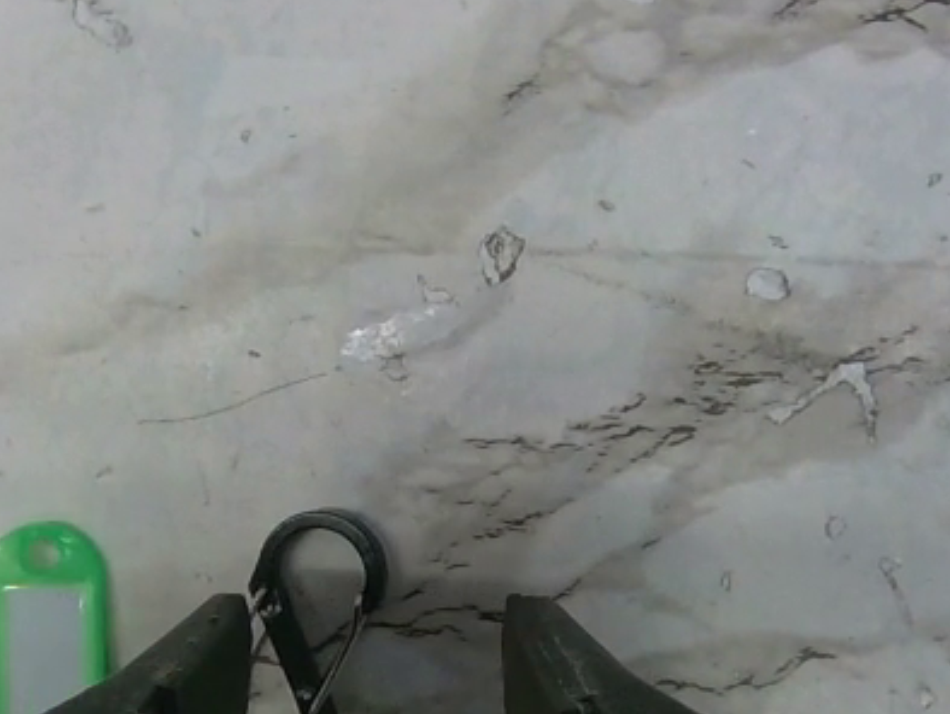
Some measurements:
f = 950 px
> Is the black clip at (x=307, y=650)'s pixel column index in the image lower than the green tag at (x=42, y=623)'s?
no
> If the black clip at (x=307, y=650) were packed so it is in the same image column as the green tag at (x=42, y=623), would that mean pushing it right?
no
